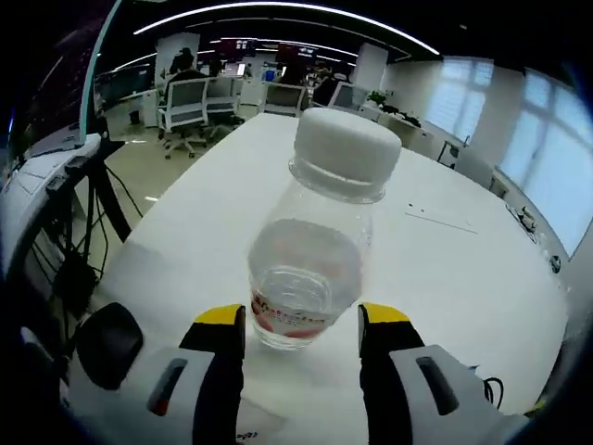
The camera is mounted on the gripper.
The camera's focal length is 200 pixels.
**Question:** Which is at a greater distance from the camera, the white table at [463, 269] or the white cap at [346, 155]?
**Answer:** From the camera's viewpoint, the farther of the white table at [463, 269] and the white cap at [346, 155] is the white table.

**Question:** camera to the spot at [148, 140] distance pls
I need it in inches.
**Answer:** Relative to the camera, the spot at [148, 140] sits at a depth of 82.1 inches.

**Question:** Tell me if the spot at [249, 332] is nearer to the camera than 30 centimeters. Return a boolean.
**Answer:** true

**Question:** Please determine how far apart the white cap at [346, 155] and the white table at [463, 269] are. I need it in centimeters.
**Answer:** The distance separating the white cap at [346, 155] and the white table at [463, 269] is roughly 38.2 centimeters.

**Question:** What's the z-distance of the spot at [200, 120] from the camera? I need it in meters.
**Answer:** The distance from the camera to the spot at [200, 120] is 1.737 meters.

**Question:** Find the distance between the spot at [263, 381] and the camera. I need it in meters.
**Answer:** Seen from the camera, the spot at [263, 381] lies at a depth of 0.121 meters.

